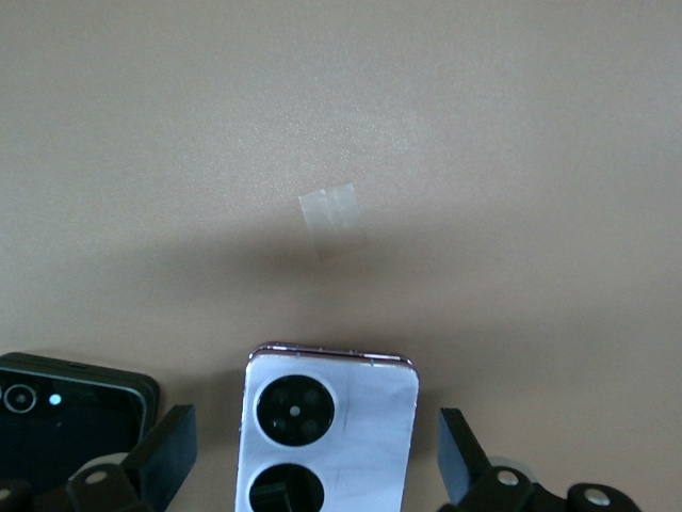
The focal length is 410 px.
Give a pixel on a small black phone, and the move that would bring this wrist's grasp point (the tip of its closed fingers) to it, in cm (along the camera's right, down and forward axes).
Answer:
(64, 421), offset (-10.5, 0.4, 0.5)

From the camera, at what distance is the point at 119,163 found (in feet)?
0.56

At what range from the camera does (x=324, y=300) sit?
18.5 centimetres

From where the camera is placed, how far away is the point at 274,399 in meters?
0.17

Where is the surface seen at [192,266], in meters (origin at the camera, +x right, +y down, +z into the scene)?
(-0.066, 0.002, 0.179)

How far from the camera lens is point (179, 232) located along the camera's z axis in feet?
0.58

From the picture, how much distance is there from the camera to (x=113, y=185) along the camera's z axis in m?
0.17

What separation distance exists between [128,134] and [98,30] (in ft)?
0.14

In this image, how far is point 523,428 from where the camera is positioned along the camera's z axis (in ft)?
0.65

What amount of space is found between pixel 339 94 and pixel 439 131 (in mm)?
46

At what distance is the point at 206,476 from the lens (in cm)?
19.3

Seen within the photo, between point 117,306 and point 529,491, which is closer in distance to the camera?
point 529,491

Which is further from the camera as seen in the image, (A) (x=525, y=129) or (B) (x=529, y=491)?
(A) (x=525, y=129)

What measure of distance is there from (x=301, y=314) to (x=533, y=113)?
13.5 cm

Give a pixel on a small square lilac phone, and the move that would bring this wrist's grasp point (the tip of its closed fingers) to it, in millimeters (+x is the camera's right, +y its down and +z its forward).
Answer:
[341,428], offset (9, 10, 13)

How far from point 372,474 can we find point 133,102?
0.19 meters

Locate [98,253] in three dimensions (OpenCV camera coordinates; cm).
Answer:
(-10.6, -0.3, 17.6)

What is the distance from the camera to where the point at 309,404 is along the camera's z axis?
0.572ft
